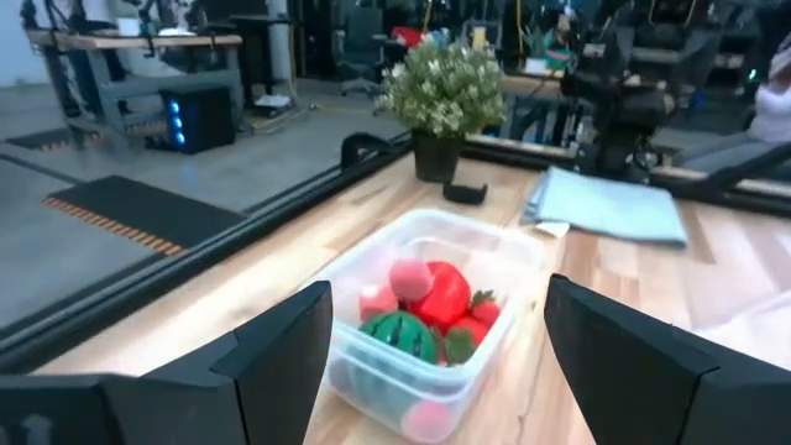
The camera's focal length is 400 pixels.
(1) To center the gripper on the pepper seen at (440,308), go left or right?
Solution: Right.
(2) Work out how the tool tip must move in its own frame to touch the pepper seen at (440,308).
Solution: Right: 1.8 centimeters, down: 9.8 centimeters, forward: 15.3 centimeters.
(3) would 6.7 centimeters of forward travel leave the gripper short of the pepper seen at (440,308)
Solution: Yes.
